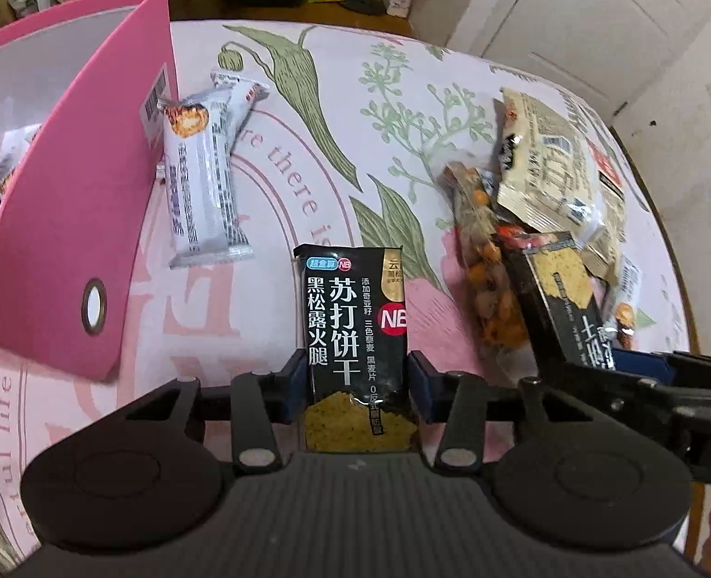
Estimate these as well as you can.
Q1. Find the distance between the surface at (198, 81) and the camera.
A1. 218 mm from the camera.

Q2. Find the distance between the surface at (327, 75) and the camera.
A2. 253 mm from the camera.

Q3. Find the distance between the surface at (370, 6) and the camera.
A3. 1158 mm from the camera.

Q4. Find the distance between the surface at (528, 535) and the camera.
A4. 39 mm from the camera.

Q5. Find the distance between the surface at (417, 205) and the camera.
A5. 218 mm from the camera.

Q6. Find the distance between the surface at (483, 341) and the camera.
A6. 190 mm from the camera.

